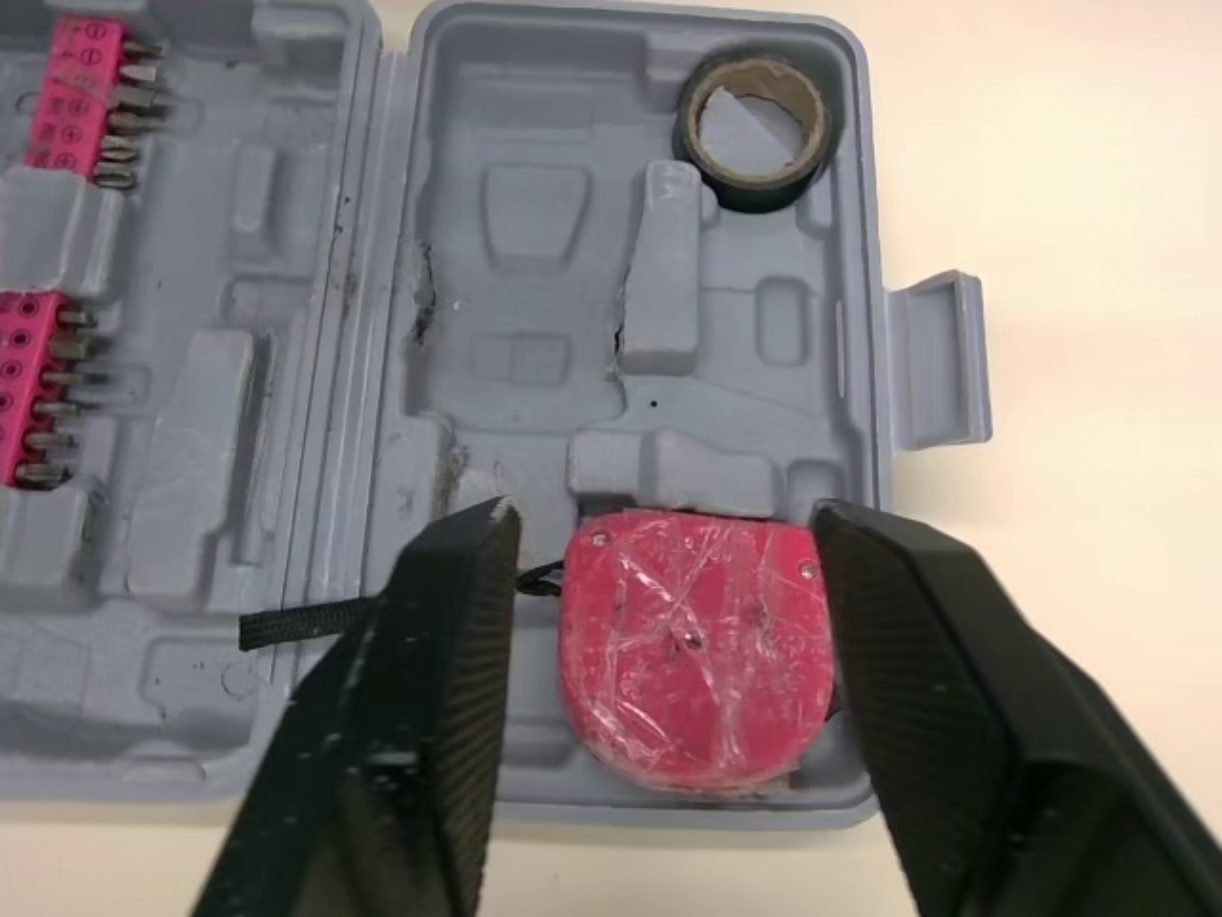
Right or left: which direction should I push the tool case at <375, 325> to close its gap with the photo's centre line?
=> right
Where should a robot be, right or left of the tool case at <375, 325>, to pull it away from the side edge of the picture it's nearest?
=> right
